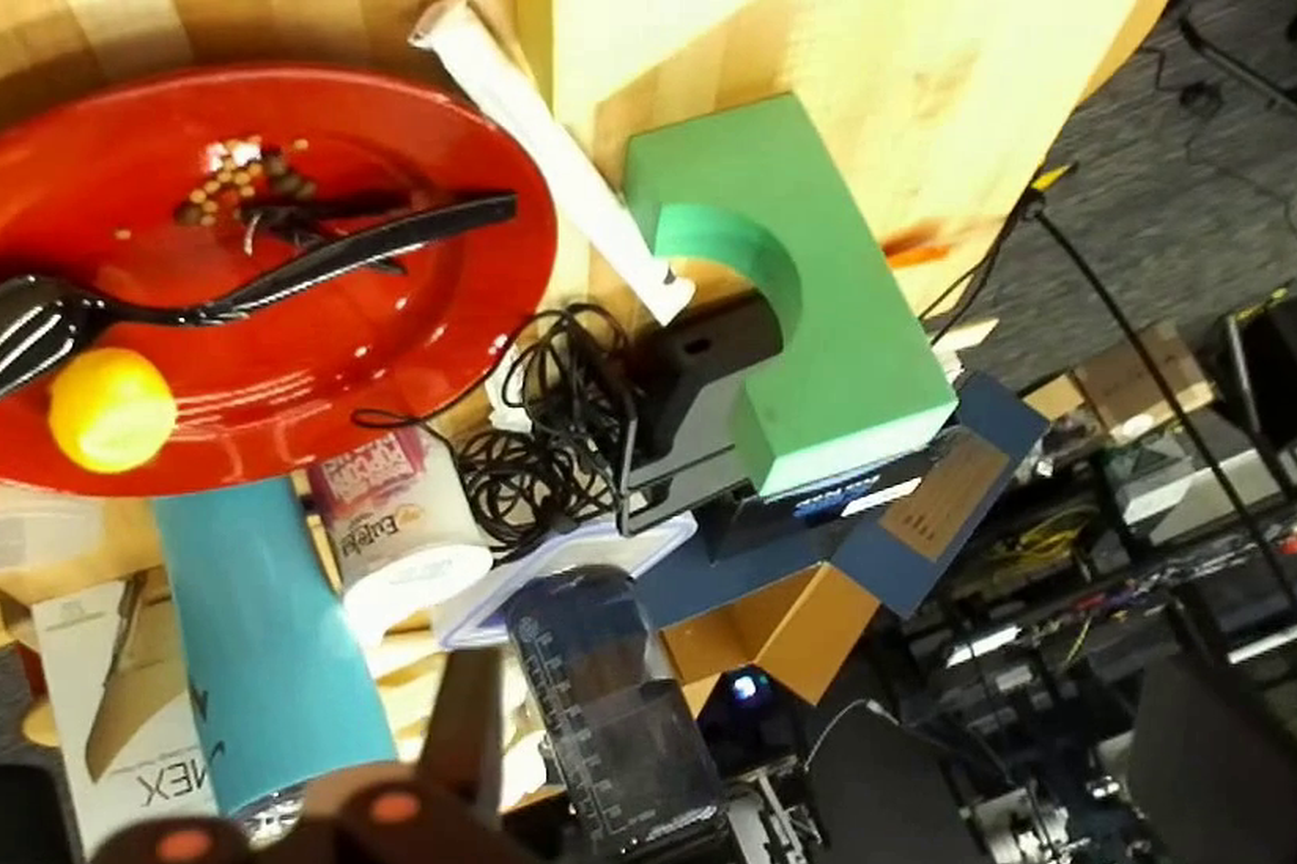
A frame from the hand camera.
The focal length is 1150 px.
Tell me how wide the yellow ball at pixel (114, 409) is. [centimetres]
4.7 centimetres wide.
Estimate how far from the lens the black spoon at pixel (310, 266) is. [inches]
It's roughly 16.4 inches from the lens.
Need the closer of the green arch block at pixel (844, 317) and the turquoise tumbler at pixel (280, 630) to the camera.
The green arch block sits closer.
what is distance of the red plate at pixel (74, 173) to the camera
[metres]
Close to 0.360 metres.
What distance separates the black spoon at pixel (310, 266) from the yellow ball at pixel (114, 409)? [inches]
approx 3.6 inches
